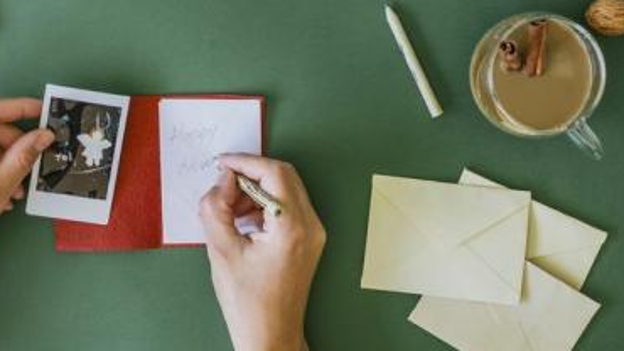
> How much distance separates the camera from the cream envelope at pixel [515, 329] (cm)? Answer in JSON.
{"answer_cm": 60.3}
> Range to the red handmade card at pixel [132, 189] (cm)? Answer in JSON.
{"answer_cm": 60.7}
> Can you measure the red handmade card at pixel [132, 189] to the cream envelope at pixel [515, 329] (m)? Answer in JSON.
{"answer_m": 0.268}
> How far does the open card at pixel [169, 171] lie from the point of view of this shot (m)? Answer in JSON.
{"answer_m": 0.606}
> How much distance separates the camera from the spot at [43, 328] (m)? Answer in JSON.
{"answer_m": 0.605}
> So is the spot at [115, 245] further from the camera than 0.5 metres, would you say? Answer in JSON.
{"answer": true}
